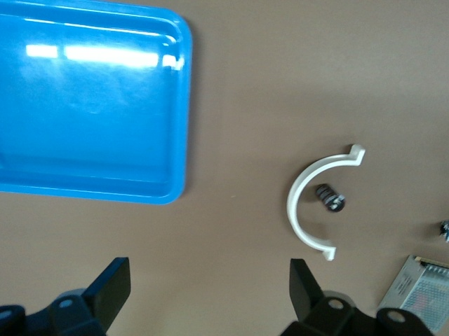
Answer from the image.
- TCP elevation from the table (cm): 26.8
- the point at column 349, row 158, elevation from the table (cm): 1.6
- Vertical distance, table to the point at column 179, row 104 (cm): 2.4
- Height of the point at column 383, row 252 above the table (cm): 0.0
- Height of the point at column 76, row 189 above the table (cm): 2.7
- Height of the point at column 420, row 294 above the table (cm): 3.7
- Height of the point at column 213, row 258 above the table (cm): 0.0
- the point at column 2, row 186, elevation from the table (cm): 2.6
